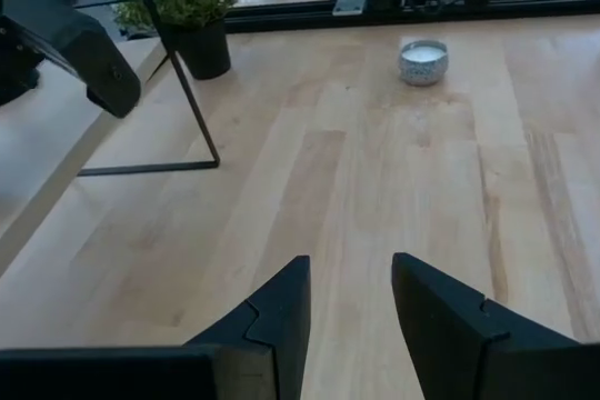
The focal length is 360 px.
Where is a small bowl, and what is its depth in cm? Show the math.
Pixel: (421, 60)
Edge pixels: (398, 62), (448, 62)
Apparent span = 448 − 398 = 50 px
Real span ≈ 6.1 cm
Depth = focal length × real span / apparent span = 360 × 6.1 / 50 = 43.9 cm
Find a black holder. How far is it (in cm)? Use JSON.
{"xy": [146, 168], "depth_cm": 42.5}
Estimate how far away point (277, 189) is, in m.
0.372
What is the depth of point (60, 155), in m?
0.204
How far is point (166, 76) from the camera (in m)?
0.580
